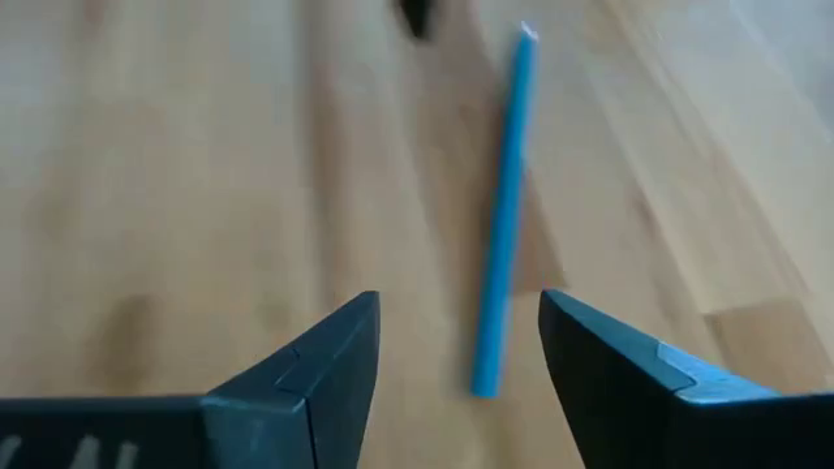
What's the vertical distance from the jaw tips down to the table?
38mm
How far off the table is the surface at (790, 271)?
0mm
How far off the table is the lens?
144mm
